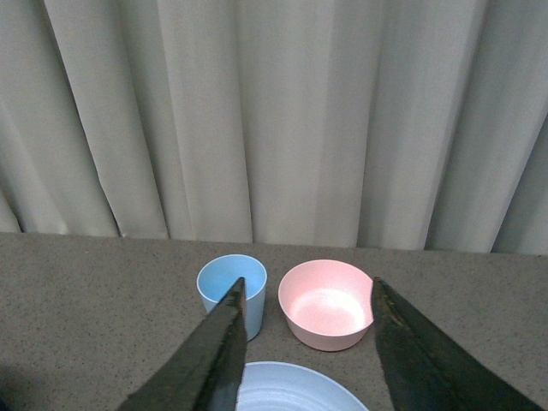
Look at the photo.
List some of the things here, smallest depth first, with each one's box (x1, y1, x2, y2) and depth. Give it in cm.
- light blue plate: [236, 361, 368, 411]; 32.9 cm
- light blue cup: [197, 254, 267, 341]; 39.4 cm
- pink bowl: [278, 259, 373, 351]; 43.9 cm
- gray curtain: [0, 0, 548, 254]; 44.2 cm

